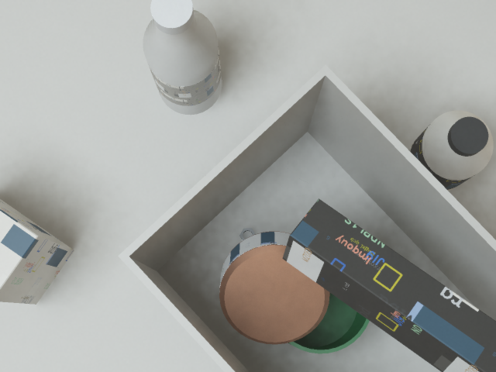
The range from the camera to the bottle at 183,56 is 0.773 m.
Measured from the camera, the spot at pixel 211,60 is 0.801 m away.
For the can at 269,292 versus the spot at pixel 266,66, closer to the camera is the can at 269,292.
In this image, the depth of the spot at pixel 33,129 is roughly 0.936 m.
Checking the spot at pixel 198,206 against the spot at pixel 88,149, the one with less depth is the spot at pixel 198,206.
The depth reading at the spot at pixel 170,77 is 0.799 m.
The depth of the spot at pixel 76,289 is 0.916 m.
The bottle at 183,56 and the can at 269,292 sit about 0.193 m from each other.
